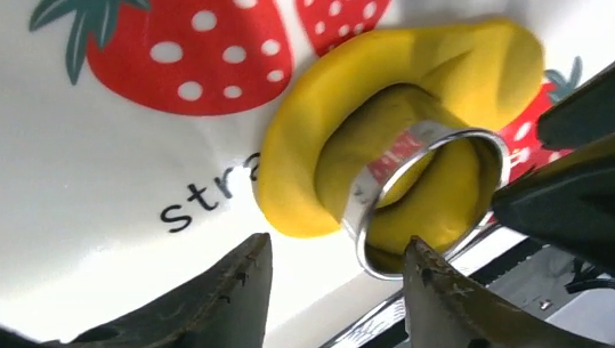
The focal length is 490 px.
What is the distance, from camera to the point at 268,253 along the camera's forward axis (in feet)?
0.427

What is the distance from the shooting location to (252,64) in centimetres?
13.5

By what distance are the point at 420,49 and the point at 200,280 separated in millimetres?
100

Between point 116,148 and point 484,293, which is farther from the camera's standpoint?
point 116,148

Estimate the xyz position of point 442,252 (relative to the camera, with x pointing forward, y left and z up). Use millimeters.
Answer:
(175, -49, -29)

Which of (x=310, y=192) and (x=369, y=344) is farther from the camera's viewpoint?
(x=369, y=344)

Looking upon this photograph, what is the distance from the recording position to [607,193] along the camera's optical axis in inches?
4.55

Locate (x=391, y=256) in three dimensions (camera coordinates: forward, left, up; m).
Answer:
(0.169, -0.030, -0.029)

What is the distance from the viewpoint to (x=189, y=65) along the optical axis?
0.418 feet

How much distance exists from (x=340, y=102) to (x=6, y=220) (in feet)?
0.315

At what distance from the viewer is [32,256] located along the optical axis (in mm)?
139

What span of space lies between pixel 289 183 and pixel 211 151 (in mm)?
29

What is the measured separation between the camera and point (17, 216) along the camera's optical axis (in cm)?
13.0

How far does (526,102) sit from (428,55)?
0.060 metres

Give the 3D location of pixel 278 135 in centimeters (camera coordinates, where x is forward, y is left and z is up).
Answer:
(15.0, 0.8, 1.2)

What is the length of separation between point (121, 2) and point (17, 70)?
0.027 meters

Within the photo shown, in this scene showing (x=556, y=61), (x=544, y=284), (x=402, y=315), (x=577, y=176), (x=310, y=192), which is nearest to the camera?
(x=577, y=176)

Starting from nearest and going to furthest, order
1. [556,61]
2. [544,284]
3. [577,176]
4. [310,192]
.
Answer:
[577,176] < [310,192] < [556,61] < [544,284]

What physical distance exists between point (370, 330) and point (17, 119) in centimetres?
20.1

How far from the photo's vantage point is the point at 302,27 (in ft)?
0.446

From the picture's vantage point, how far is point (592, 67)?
21.2 cm

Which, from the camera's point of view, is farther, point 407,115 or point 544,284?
point 544,284

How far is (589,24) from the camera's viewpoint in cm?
19.3
